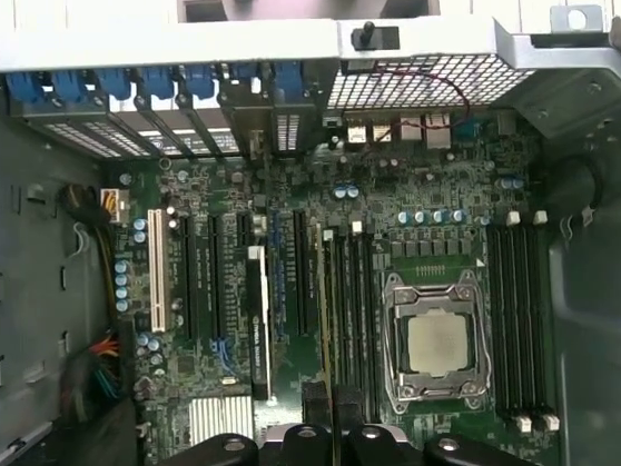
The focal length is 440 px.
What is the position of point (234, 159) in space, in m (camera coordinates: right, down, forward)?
(-0.056, -0.054, 0.324)

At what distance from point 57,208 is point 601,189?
13.08 inches

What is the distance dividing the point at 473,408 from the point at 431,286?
0.096 m

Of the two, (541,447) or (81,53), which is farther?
(541,447)

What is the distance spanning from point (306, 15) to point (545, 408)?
0.347 m

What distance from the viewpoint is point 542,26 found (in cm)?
20.0

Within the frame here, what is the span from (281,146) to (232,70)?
94 millimetres

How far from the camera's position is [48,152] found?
244 millimetres

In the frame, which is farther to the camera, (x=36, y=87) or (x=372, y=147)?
(x=372, y=147)

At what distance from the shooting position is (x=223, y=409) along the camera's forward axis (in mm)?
308

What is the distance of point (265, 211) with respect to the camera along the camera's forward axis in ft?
0.857

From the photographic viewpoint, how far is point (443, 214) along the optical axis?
330mm

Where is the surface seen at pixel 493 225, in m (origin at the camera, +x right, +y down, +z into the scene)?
(0.135, -0.006, 0.328)

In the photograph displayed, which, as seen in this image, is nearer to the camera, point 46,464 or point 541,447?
point 46,464

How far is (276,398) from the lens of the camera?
0.318 m

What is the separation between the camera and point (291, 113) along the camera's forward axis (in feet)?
0.750

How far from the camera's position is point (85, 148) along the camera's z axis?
275mm

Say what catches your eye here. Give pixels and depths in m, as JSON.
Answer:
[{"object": "CPU socket", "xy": [435, 340], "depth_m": 0.319}, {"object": "ram", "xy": [325, 318], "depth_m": 0.317}]
